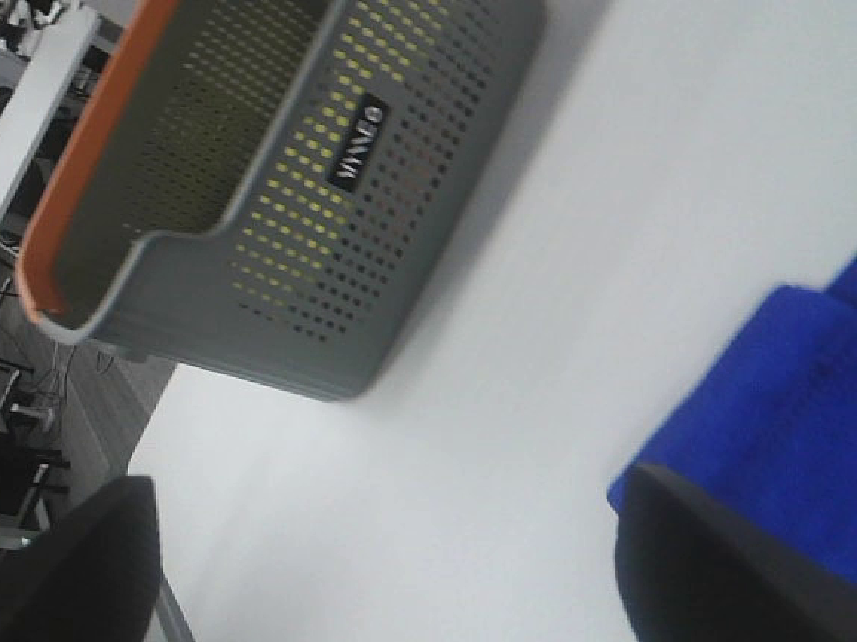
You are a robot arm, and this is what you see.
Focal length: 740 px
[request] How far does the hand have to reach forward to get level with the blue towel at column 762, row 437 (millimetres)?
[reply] 136
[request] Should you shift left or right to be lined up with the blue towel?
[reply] right
